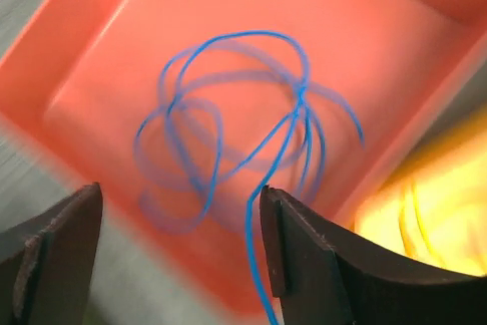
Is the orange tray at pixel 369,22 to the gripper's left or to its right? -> Right, that's it.
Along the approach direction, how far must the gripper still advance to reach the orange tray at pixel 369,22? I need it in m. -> Roughly 0.125 m ahead of the tips.
